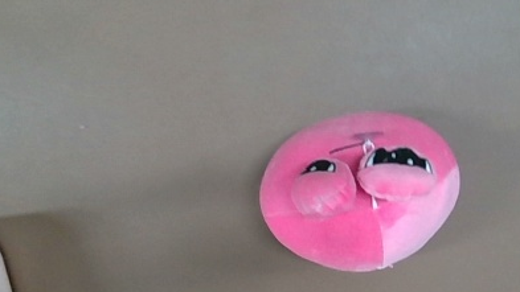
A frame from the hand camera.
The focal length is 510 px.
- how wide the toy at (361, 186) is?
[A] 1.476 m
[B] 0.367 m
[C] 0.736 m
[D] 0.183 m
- D
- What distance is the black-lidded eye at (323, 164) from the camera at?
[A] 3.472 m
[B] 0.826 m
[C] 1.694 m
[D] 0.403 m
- D
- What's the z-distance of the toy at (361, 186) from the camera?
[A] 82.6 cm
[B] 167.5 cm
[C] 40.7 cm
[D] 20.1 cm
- C
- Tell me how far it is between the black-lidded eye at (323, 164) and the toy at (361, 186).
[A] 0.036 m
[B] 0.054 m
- A
